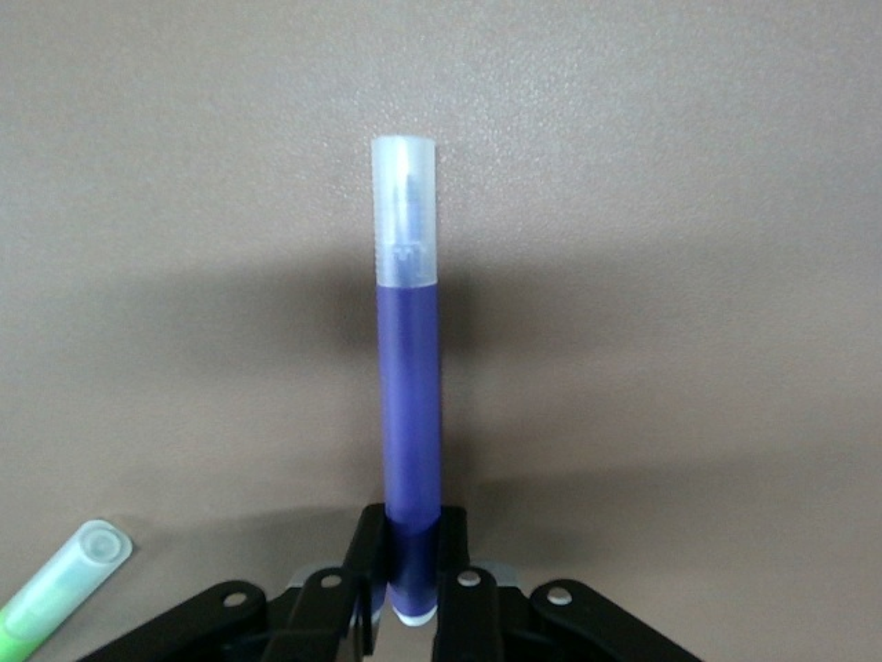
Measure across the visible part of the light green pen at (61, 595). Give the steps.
True span ≈ 1.5 cm
Endpoints: (38, 572), (75, 609)
Apparent span = √((75 - 38)² + (609 - 572)²) = 52 px
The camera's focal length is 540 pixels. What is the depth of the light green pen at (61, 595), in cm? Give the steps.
Depth = focal length × true span / apparent span = 540 × 1.5 / 52 = 15.6 cm
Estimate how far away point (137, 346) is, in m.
0.145
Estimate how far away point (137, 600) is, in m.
0.163
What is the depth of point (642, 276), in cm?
13.9
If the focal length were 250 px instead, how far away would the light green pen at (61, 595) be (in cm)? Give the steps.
Depth = focal length × true span / apparent span = 250 × 1.5 / 52 = 7.2 cm
